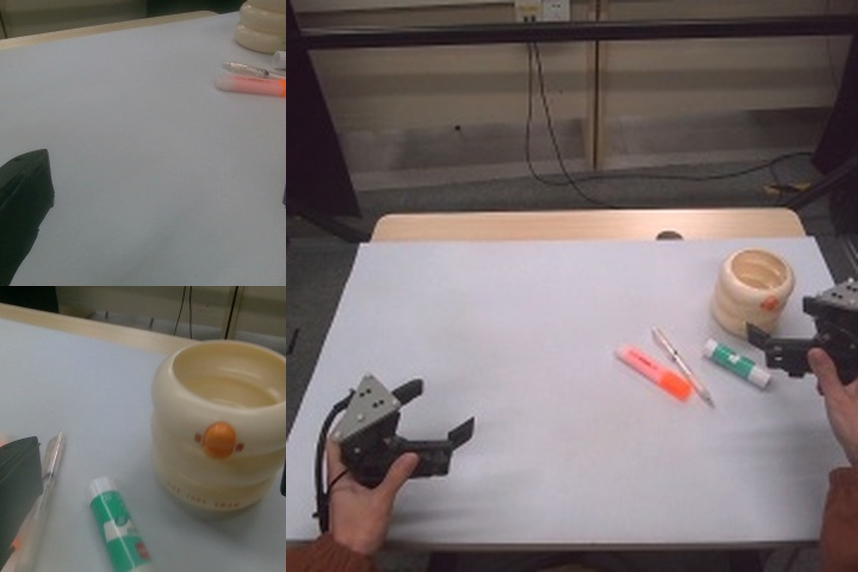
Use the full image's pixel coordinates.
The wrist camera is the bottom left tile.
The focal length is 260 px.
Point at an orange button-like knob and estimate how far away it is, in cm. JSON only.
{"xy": [219, 440], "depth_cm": 13.9}
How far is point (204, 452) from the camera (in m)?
0.152
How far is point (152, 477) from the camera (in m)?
0.225
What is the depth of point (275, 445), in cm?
14.3
